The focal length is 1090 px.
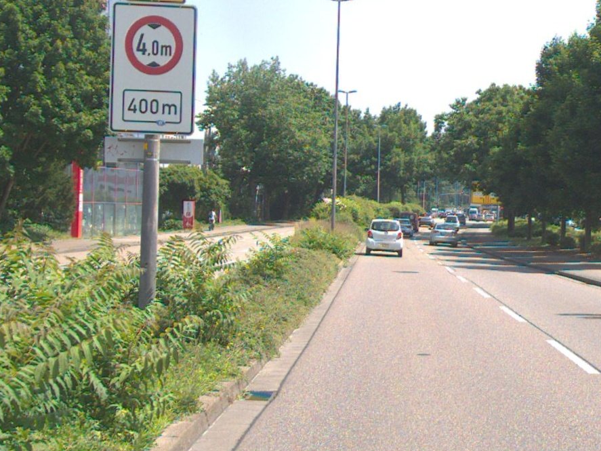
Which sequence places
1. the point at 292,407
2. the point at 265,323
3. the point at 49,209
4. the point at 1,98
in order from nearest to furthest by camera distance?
the point at 292,407
the point at 265,323
the point at 1,98
the point at 49,209

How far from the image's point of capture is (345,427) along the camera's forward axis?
27.0 ft

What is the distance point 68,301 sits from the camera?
656 cm

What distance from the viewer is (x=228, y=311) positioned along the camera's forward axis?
1093 cm

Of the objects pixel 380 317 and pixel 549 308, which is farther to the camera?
pixel 549 308

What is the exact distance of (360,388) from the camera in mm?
10145

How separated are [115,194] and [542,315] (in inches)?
2473

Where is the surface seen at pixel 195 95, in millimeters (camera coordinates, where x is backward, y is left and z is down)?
(-11296, 1047, -1253)

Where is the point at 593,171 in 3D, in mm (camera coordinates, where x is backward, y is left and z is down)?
(-38450, -10509, -1837)

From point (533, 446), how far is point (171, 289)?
15.1ft

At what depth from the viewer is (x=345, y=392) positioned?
985cm

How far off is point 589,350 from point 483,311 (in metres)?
5.92

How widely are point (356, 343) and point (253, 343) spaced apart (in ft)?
8.75

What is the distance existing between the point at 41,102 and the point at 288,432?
4208cm

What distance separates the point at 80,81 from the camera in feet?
162

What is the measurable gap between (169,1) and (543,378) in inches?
205

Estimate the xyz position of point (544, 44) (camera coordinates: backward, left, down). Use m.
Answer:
(-54.47, -12.31, -8.79)

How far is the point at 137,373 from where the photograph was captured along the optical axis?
681cm

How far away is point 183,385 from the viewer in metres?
8.35

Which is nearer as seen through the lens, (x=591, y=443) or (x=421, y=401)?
(x=591, y=443)

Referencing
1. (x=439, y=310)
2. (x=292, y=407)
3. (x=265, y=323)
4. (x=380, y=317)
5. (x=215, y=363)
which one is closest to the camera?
(x=292, y=407)

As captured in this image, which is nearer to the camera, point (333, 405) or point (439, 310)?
point (333, 405)

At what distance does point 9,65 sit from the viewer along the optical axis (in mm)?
48390
